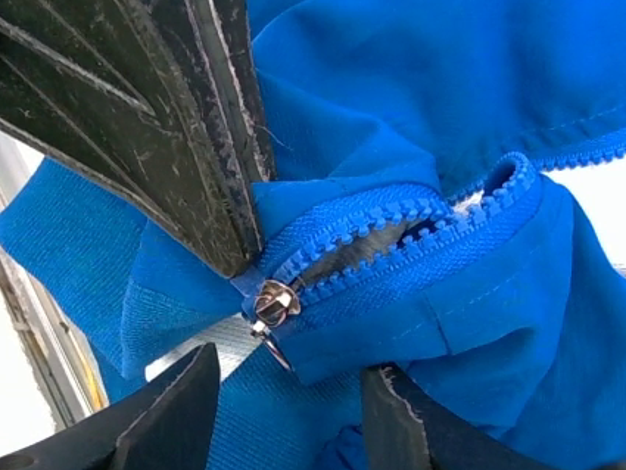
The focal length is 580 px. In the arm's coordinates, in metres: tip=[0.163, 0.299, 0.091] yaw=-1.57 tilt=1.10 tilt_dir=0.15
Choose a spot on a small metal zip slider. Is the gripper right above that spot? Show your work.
Small metal zip slider: at (277, 302)
Going straight down, the gripper lands at: (288, 361)
Gap right in the picture ≈ 0.006 m
Gap up in the picture ≈ 0.010 m
Picture right, in the arm's axes = (cos(yaw), sin(yaw)) = (cos(-1.57), sin(-1.57)) = (0.001, -1.000)
Picture up, in the arm's axes = (-sin(yaw), cos(yaw)) = (1.000, 0.001)
Move = gap right × picture right + gap up × picture up = 0.006 × (0.001, -1.000) + 0.010 × (1.000, 0.001) = (0.010, -0.006) m
Target = tip + move = (0.163, 0.299) + (0.010, -0.006) = (0.173, 0.293) m
Length of the move = √(0.010² + (-0.006)²) = 0.012 m
Lined up (within 0.02 m)? 0.012 < 0.02, so yes
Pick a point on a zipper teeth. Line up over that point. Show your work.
Zipper teeth: at (454, 226)
Going straight down, the gripper lands at: (288, 361)
Gap right in the picture ≈ 0.044 m
Gap up in the picture ≈ 0.024 m
Picture right, in the arm's axes = (cos(yaw), sin(yaw)) = (cos(-1.57), sin(-1.57)) = (0.001, -1.000)
Picture up, in the arm's axes = (-sin(yaw), cos(yaw)) = (1.000, 0.001)
Move = gap right × picture right + gap up × picture up = 0.044 × (0.001, -1.000) + 0.024 × (1.000, 0.001) = (0.024, -0.044) m
Target = tip + move = (0.163, 0.299) + (0.024, -0.044) = (0.187, 0.255) m
Length of the move = √(0.024² + (-0.044)²) = 0.050 m
Lined up already (within 0.02 m)? 0.050 ≥ 0.02, so no
